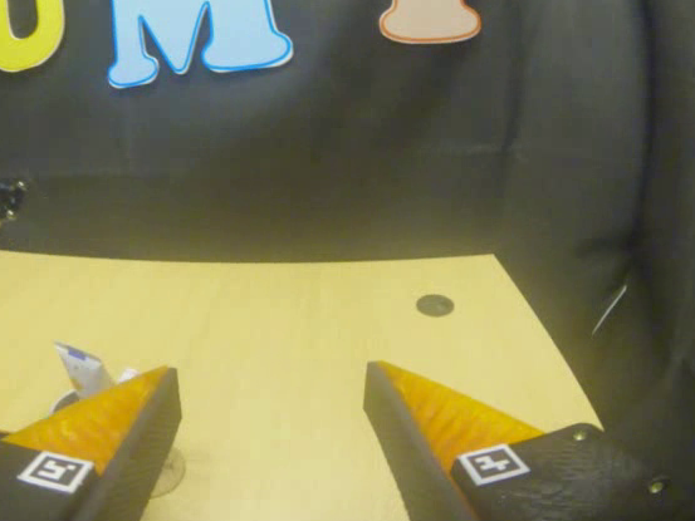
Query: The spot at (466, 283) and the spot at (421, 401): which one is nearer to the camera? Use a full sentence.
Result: Between the spot at (466, 283) and the spot at (421, 401), the lens is nearest to the spot at (421, 401).
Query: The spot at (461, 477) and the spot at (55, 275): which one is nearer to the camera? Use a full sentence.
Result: Between the spot at (461, 477) and the spot at (55, 275), the lens is nearest to the spot at (461, 477).
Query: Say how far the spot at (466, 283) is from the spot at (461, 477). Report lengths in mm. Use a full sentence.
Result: As the crow flies, the spot at (466, 283) to the spot at (461, 477) is 567 mm.
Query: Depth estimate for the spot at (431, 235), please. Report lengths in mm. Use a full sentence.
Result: Measured from the camera, the spot at (431, 235) is 667 mm away.
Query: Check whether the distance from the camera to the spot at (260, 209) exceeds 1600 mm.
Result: nope
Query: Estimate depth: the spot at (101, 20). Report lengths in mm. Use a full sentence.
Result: Along the camera's viewing axis, the spot at (101, 20) is 482 mm out.
